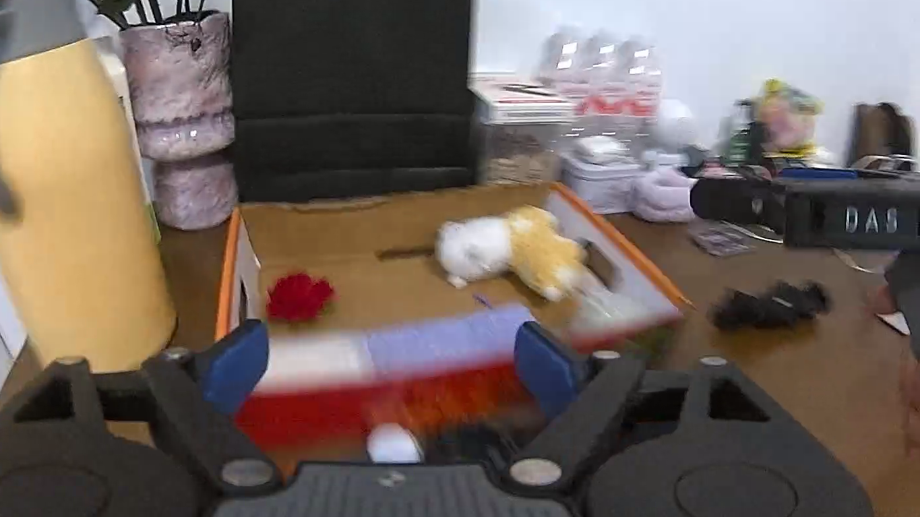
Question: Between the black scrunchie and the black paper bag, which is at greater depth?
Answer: The black paper bag

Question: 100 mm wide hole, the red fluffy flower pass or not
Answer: Yes

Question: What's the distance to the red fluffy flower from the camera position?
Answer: 387 mm

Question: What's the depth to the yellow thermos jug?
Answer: 257 mm

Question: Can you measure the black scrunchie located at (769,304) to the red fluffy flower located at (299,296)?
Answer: 428 mm

